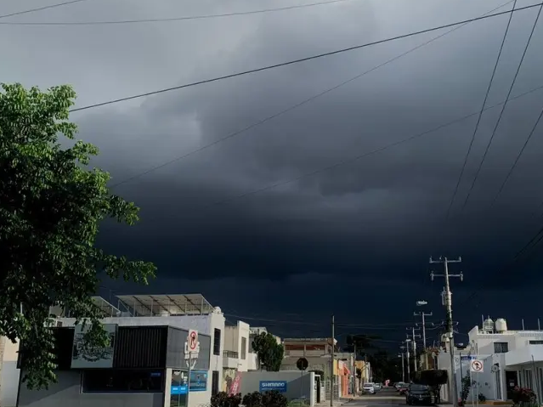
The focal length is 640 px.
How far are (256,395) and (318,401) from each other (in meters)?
18.4

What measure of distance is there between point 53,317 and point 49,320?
0.55 metres

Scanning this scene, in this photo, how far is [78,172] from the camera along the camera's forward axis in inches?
418

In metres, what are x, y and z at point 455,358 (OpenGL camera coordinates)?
(17.33, -14.55, -58.46)

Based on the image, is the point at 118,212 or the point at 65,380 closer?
the point at 118,212

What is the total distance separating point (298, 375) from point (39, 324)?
38.0m

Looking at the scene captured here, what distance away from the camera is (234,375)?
160 ft

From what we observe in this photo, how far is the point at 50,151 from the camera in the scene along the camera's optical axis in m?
9.77

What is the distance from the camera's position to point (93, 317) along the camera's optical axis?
11.5 meters

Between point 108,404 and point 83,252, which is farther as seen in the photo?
point 108,404

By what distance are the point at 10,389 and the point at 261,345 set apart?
20.1 meters

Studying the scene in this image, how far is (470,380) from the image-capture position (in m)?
50.9

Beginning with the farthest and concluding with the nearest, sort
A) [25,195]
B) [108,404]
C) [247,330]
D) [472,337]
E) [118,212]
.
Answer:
1. [472,337]
2. [247,330]
3. [108,404]
4. [118,212]
5. [25,195]

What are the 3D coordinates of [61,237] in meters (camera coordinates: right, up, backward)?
(-2.95, -0.48, -9.25)

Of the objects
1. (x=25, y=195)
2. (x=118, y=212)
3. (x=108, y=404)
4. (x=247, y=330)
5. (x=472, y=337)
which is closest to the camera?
(x=25, y=195)

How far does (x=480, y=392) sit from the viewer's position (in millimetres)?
51643

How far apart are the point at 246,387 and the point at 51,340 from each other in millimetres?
38514

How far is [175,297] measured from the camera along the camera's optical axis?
4950cm

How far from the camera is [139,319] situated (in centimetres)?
4411

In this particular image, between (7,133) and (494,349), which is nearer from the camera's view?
(7,133)

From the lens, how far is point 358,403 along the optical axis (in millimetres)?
58265

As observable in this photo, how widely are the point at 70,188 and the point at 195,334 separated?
13.0 metres

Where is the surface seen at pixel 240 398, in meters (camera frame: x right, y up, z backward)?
(-1.58, -10.01, -32.69)
